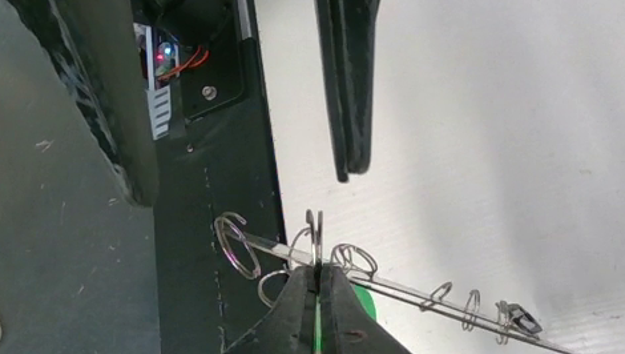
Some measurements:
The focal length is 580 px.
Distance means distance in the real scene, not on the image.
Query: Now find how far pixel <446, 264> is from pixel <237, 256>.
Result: 18.0 centimetres.
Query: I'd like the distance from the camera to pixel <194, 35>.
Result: 56.1 centimetres.
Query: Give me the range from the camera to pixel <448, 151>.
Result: 43.1 centimetres.
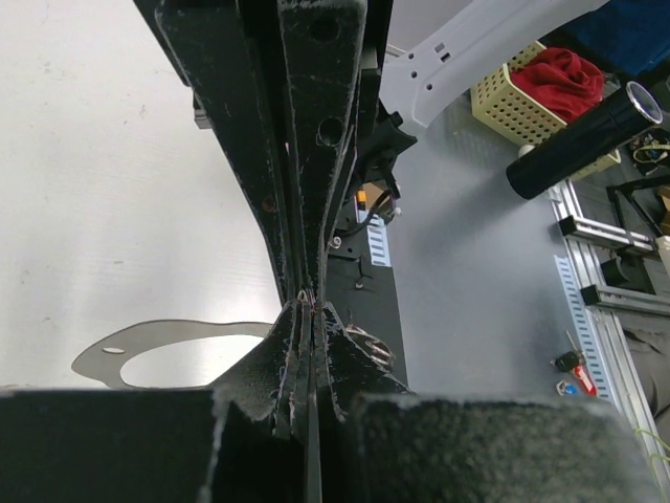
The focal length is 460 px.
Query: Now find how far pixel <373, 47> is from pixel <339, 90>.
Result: 4.4 centimetres.
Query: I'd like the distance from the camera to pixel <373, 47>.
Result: 16.0 centimetres.
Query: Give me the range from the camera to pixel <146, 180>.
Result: 44.2 centimetres.
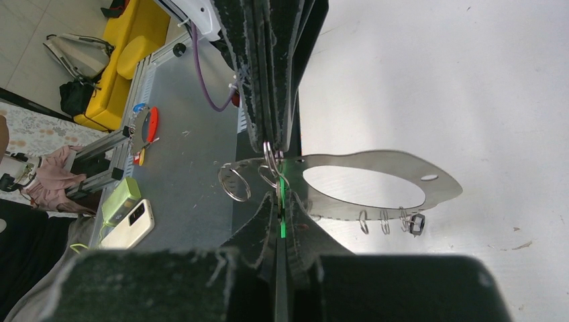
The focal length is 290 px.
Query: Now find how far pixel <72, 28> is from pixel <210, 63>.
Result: 256.3 centimetres.
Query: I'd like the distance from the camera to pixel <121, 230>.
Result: 62.5 centimetres.
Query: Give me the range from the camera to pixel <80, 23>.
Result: 252.7 centimetres.
